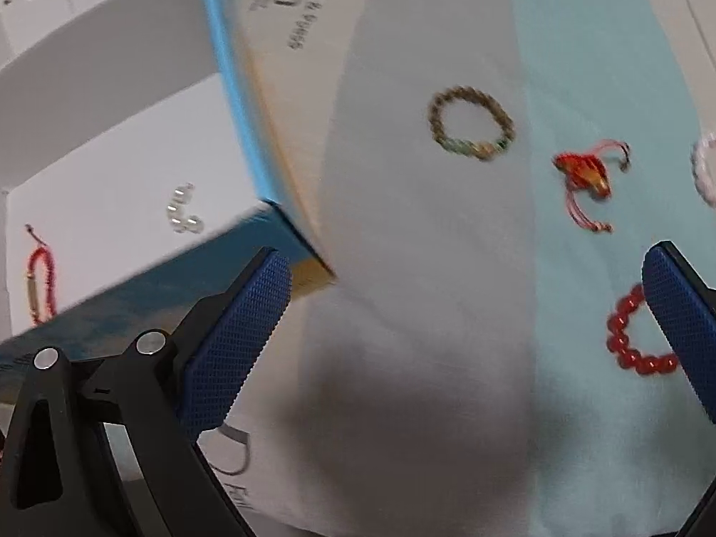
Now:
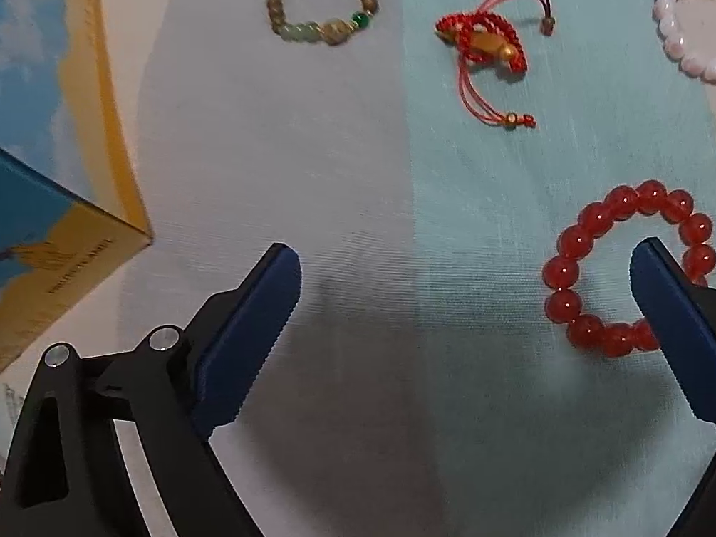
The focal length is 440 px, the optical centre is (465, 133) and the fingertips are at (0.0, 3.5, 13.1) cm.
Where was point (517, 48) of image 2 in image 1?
[605, 180]
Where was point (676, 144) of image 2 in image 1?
[696, 251]
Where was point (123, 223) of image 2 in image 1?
[328, 270]
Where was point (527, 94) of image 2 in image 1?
[608, 209]
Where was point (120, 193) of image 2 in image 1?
[319, 246]
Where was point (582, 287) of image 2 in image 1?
[631, 332]
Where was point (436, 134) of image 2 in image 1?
[552, 231]
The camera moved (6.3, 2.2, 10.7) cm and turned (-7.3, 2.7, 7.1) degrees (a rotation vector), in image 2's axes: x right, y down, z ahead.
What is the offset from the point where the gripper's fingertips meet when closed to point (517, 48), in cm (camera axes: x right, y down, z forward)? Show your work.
Match in image 1: (605, 180)
Lens distortion: too large to triangulate
Depth by eye ≈ 19.9 cm
Right of the camera = (x − centre x) × depth ÷ focal length = (517 − 465) × 19.9 ÷ 440 = 2.4 cm
Down from the camera = (y − centre y) × depth ÷ focal length = (48 − 133) × 19.9 ÷ 440 = -3.8 cm
From the fingertips = (right, down, depth) − fingertips = (2.4, -3.8, 19.9) − (0.0, 3.5, 13.1) = (2.4, -7.3, 6.8) cm
Between the fingers? no
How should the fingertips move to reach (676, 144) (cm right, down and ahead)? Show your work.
Match in image 1: (696, 251)
Lens distortion: too large to triangulate
Depth by eye ≈ 18.5 cm
Right of the camera ≈ 9.7 cm
Down from the camera ≈ 0.5 cm
From the fingertips = (right, down, depth) − fingertips = (9.7, 0.5, 18.5) − (0.0, 3.5, 13.1) = (9.7, -3.0, 5.4) cm
Between the fingers? no
